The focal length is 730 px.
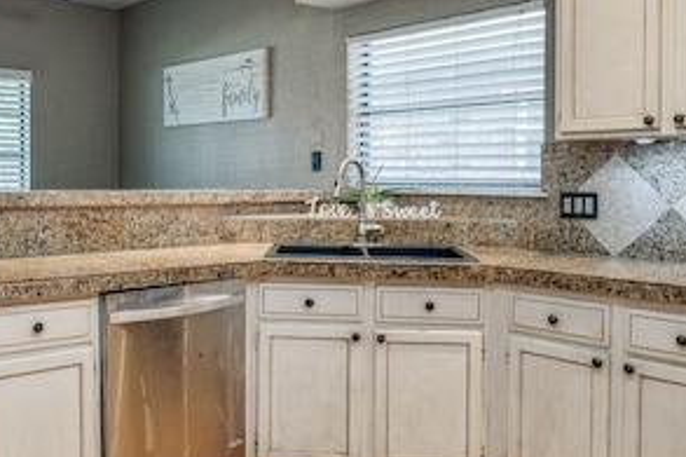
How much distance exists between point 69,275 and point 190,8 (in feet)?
11.6

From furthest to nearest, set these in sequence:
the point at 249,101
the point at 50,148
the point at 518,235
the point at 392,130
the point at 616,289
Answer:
the point at 50,148 → the point at 249,101 → the point at 392,130 → the point at 518,235 → the point at 616,289

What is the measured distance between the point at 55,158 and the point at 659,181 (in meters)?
4.53

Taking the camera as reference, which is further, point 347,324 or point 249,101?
point 249,101

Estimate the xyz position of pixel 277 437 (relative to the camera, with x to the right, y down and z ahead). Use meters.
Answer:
(-0.27, 0.82, 2.91)

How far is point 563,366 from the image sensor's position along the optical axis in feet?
8.79

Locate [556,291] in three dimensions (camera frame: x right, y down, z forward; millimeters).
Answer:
(715, 212, 2671)

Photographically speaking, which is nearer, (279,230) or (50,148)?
(279,230)

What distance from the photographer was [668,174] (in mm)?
2996

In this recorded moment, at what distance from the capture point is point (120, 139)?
242 inches

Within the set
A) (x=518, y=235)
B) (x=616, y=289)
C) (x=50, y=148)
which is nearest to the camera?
(x=616, y=289)

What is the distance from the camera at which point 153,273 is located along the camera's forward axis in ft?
8.17

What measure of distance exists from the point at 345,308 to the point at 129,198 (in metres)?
0.99

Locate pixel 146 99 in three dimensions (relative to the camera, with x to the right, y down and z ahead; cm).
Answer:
(-163, -107, 583)

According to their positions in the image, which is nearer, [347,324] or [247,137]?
[347,324]

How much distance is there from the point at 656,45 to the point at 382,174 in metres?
1.68

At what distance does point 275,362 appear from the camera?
9.46 feet

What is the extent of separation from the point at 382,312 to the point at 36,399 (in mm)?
1296

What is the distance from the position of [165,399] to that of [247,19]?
3057mm

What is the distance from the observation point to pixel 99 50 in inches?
235

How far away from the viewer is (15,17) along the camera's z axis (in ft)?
17.7

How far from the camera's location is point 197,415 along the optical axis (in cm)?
270

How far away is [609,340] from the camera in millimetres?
2558
